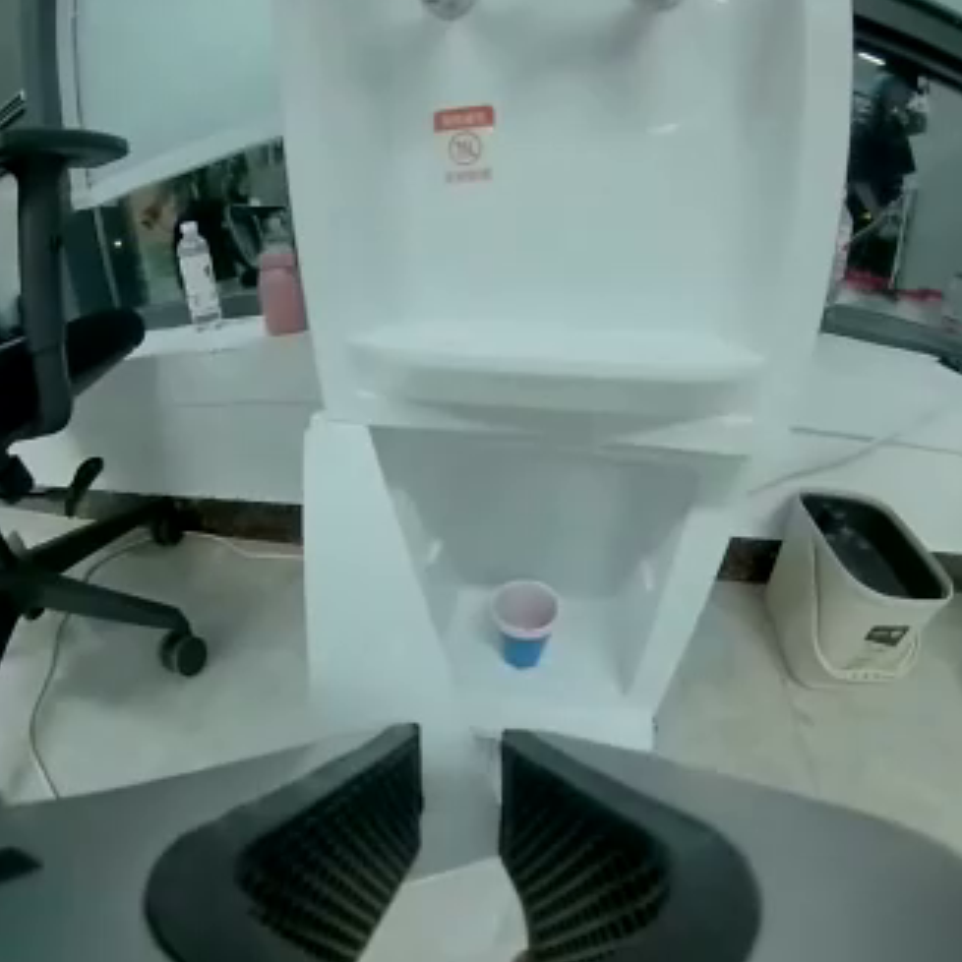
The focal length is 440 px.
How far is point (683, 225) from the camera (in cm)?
20.2
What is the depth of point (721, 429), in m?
0.23
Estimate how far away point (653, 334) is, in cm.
23.4
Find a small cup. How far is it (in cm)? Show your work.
Position in the image: (523, 609)
Opposite edges: (523, 582), (523, 668)
Apparent span = 668 − 582 = 86 px
Real span ≈ 9.3 cm
Distance from the camera = focal length × real span / apparent span = 440 × 9.3 / 86 = 47.6 cm
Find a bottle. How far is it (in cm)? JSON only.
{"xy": [196, 267], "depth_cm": 72.7}
